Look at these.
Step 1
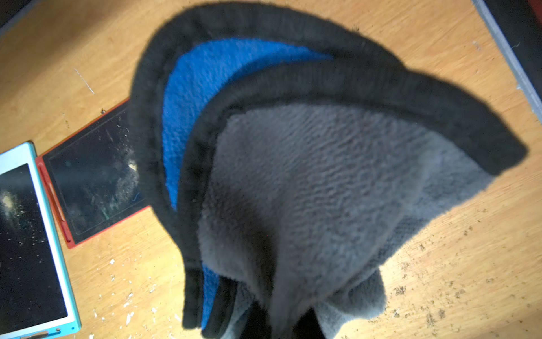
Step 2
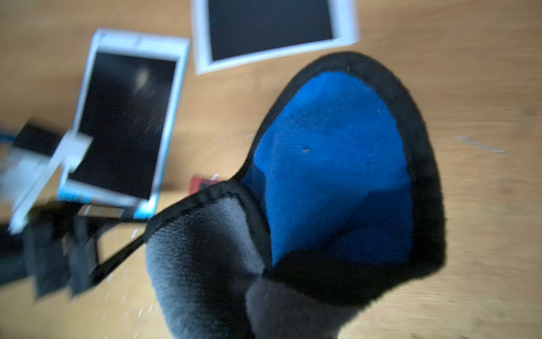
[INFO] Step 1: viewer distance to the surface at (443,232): 214 mm
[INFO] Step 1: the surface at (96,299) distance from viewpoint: 283 mm
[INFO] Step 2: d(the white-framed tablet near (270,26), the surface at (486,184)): 371 mm
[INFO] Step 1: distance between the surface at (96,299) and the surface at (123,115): 259 mm
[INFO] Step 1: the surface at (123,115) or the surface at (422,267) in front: the surface at (422,267)
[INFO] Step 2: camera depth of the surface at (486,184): 250 mm
